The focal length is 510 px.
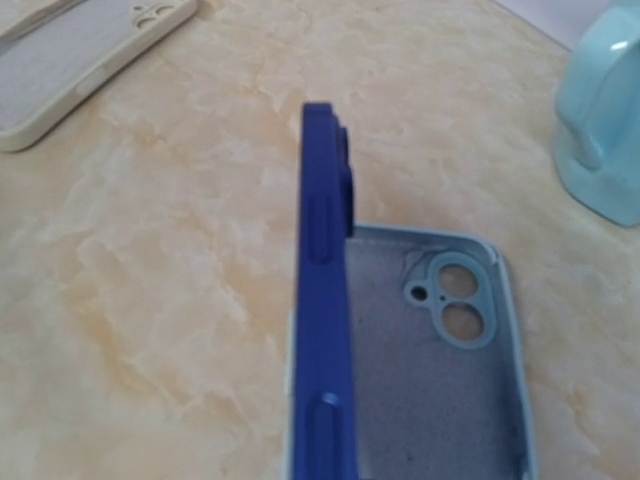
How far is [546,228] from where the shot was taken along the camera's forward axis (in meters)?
0.214

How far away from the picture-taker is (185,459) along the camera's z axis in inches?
5.62

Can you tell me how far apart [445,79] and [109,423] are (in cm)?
23.5

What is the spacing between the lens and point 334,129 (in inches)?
4.23

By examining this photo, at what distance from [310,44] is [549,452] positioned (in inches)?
9.20

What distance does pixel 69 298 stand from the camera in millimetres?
169

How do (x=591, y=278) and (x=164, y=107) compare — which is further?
(x=164, y=107)

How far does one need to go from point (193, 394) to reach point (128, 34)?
0.671ft

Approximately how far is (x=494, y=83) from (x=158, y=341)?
22.7cm

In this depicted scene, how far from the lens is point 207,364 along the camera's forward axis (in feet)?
0.531

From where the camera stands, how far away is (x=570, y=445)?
0.156m

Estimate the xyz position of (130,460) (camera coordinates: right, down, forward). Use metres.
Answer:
(-0.055, 0.066, 0.140)

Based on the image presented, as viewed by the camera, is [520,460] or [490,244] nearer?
[520,460]

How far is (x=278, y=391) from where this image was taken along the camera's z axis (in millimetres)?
159

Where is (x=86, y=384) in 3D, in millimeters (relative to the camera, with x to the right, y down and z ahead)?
(-73, 46, 152)

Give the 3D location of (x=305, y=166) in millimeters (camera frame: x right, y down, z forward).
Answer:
(-2, -14, 96)

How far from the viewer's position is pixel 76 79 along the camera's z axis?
22.4cm

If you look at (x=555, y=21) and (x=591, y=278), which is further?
(x=555, y=21)

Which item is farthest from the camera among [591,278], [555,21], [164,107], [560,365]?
[555,21]

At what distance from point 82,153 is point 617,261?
9.51 inches

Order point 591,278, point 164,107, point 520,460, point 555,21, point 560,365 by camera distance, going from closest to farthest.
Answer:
point 520,460 → point 560,365 → point 591,278 → point 164,107 → point 555,21

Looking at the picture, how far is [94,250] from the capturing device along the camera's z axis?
7.18 inches

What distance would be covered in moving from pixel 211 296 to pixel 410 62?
0.181m
